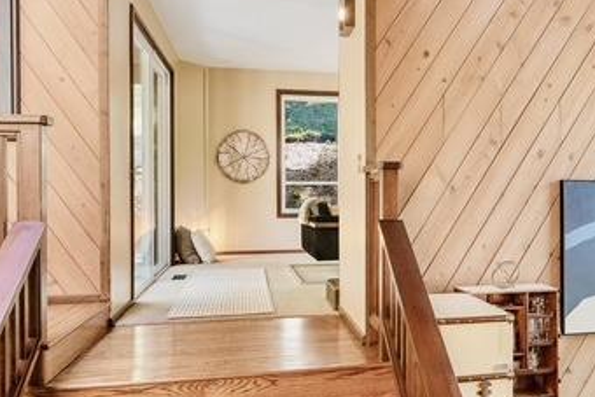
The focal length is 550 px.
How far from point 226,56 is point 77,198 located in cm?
412

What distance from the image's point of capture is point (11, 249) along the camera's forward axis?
2.21m

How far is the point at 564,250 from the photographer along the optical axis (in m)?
3.16

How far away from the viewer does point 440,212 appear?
3.15 m

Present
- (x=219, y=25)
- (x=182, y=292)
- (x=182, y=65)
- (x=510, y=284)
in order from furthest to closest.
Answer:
(x=182, y=65), (x=219, y=25), (x=182, y=292), (x=510, y=284)

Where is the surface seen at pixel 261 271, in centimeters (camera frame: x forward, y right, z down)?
(582, -35, 76)

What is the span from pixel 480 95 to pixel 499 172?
481mm

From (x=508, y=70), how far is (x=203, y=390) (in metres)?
2.42

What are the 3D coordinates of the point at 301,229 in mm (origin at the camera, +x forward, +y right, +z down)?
(7449, 89, 424)

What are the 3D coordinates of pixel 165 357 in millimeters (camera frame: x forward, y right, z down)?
(2793, -624, 774)

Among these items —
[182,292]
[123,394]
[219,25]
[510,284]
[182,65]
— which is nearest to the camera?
[123,394]

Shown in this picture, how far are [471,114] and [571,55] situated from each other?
2.53ft

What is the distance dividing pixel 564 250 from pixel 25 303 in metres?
2.82

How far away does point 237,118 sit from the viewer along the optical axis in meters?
7.87

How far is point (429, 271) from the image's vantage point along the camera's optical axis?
124 inches

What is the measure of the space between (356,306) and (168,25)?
384 cm

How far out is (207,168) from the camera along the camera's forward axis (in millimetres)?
7814

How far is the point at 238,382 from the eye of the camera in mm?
2433

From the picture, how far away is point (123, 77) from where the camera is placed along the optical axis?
12.6ft

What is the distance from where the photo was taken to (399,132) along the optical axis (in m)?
3.11

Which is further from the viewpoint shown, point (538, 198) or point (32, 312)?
point (538, 198)

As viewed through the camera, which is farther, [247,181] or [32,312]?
[247,181]

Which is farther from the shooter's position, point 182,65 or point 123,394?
point 182,65
